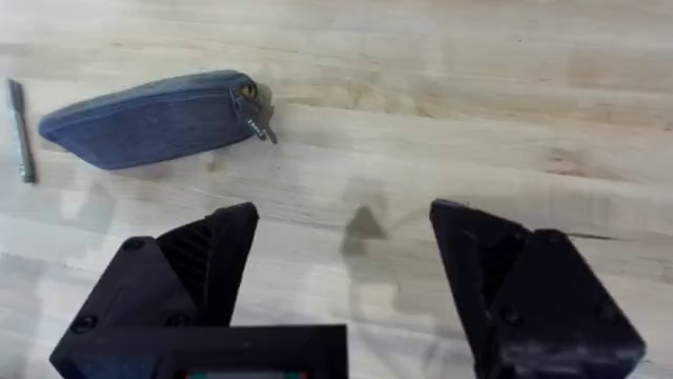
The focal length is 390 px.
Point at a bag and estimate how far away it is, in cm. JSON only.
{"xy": [153, 118], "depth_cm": 38.7}
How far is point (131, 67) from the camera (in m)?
0.484
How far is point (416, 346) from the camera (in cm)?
39.5
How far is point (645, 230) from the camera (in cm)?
36.9
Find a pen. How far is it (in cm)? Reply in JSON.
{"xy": [20, 128], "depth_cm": 49.8}
